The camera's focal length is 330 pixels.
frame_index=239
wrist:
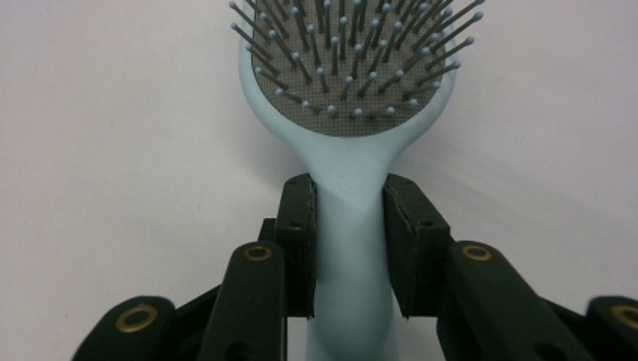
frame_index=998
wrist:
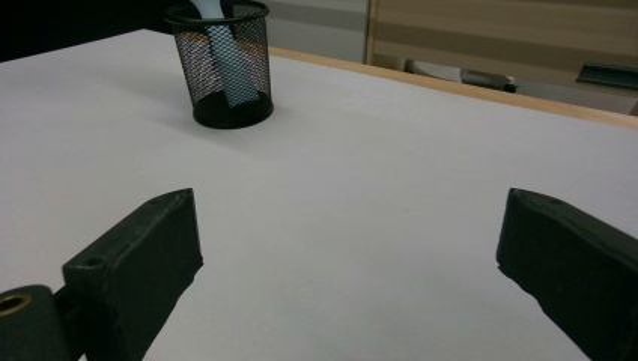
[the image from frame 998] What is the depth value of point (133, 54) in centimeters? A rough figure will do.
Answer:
50 cm
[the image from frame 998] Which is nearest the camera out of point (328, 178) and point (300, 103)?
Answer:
point (328, 178)
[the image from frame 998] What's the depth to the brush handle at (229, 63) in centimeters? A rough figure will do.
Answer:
28 cm
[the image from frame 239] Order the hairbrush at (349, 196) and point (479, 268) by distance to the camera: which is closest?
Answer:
point (479, 268)
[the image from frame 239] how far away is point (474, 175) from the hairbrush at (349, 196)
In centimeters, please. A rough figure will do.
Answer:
8 cm
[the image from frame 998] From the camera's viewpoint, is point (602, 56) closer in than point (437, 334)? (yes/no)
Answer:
no
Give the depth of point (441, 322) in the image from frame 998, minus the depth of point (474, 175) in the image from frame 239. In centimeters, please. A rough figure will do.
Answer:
2 cm
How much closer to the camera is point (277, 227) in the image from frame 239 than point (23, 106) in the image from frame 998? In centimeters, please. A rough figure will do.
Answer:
28 cm
